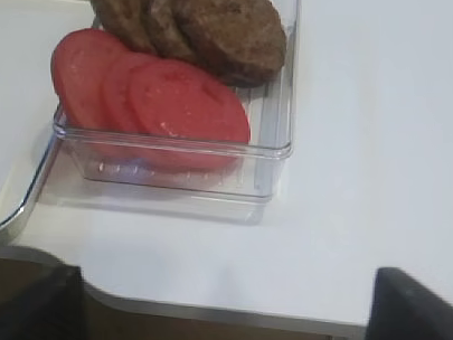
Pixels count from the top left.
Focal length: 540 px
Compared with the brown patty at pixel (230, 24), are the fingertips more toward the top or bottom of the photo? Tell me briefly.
The fingertips are nearer the bottom of the photo than the brown patty at pixel (230, 24).

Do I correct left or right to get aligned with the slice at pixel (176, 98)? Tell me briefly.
The slice at pixel (176, 98) lies to the gripper's left.

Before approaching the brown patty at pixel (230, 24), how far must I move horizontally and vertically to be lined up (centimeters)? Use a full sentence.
The lateral and vertical move bringing the gripper in line with the brown patty at pixel (230, 24) is 0.3 centimetres right and 3.9 centimetres up.

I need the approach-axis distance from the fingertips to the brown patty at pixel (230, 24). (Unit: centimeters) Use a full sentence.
The forward distance from the fingertips along the gripper's pointing direction to the brown patty at pixel (230, 24) is 28.9 centimetres.

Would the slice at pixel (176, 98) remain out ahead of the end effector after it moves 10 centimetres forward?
Yes

